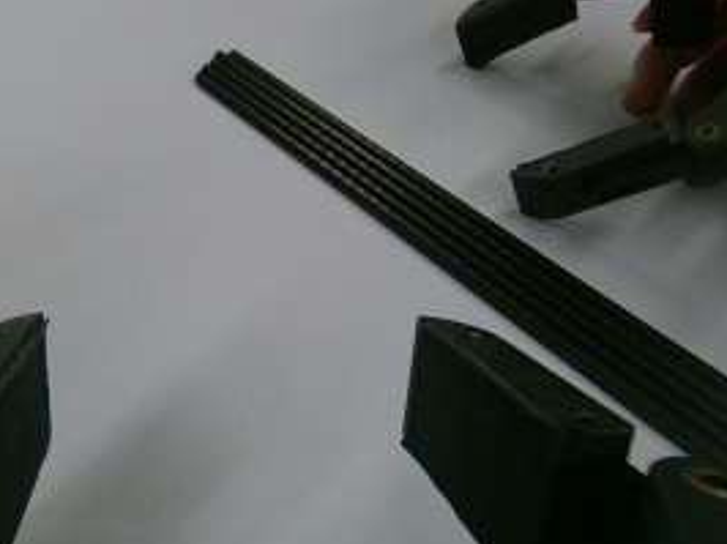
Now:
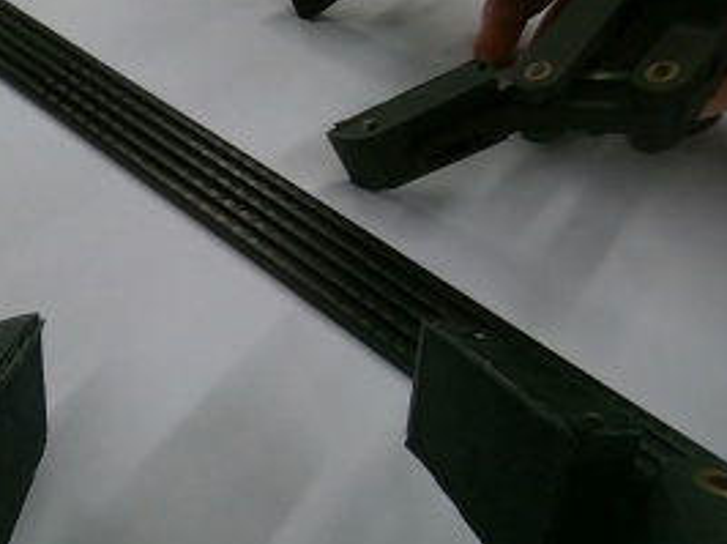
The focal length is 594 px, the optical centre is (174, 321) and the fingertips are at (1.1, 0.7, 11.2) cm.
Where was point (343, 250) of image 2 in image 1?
[520, 266]
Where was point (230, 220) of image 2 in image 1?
[427, 236]
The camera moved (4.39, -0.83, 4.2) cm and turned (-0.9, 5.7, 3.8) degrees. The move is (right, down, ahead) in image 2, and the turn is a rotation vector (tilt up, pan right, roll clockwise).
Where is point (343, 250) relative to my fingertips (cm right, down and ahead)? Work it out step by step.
In image 1: (520, 266)
Lens distortion: small
With the camera's turn undone = (520, 266) rotated by (0.9, -5.7, -3.8) degrees = (441, 240)
Parallax in x = 441 - 343 = 98 px
Pixels from centre = 441 - 174 = 267 px
Depth = (focal length * move right - pixels from centre * move ahead) / parallax = (594 * 4.39 - 267 * 4.2) / 98 = (2607.66 - 1121.4) / 98 = 1486.26 / 98 = 15.2 cm
Right of the camera = (x - centre x) * depth / focal length = (343 - 174) * 15.2 / 594 = 4.3 cm
Down from the camera = (y - centre y) * depth / focal length = (250 - 321) * 15.2 / 594 = -1.8 cm
From the fingertips = (right, down, depth) - fingertips = (4.3, -1.8, 15.2) - (1.1, 0.7, 11.2) = (3.2, -2.5, 4.0) cm
Would the fingertips close on that exact spot? no
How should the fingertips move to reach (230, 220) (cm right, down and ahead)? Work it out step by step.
In image 1: (427, 236)
Lens distortion: small
With the camera's turn undone = (427, 236) rotated by (0.9, -5.7, -3.8) degrees = (354, 216)
Parallax in x = 354 - 230 = 124 px
Pixels from centre = 354 - 174 = 180 px
Depth = (focal length * move right - pixels from centre * move ahead) / parallax = (594 * 4.39 - 180 * 4.2) / 124 = (2607.66 - 756) / 124 = 1851.66 / 124 = 14.9 cm
Right of the camera = (x - centre x) * depth / focal length = (230 - 174) * 14.9 / 594 = 1.4 cm
Down from the camera = (y - centre y) * depth / focal length = (220 - 321) * 14.9 / 594 = -2.5 cm
From the fingertips = (right, down, depth) - fingertips = (1.4, -2.5, 14.9) - (1.1, 0.7, 11.2) = (0.3, -3.2, 3.7) cm
Would the fingertips close on that exact spot? no
